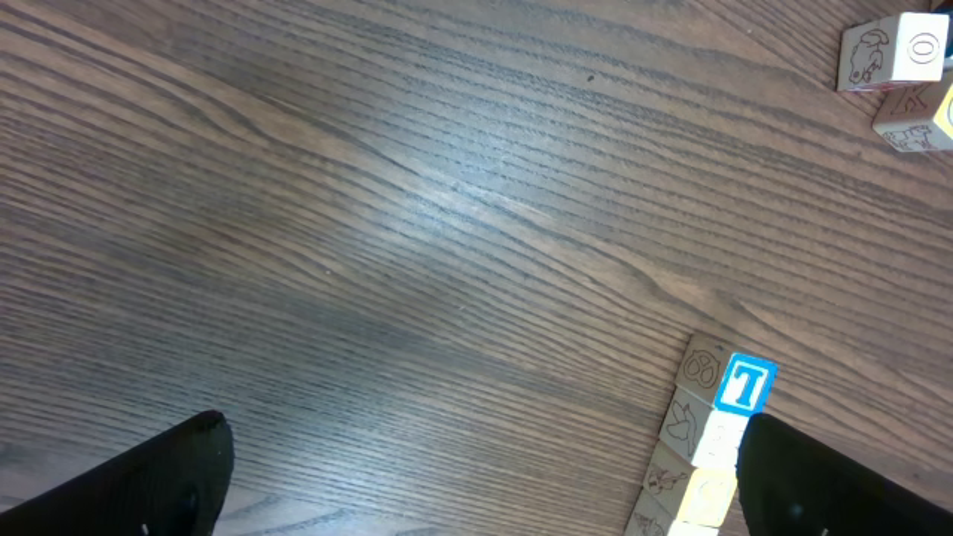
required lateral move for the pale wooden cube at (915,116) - Right
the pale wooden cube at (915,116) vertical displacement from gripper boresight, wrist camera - Up by 34 millimetres
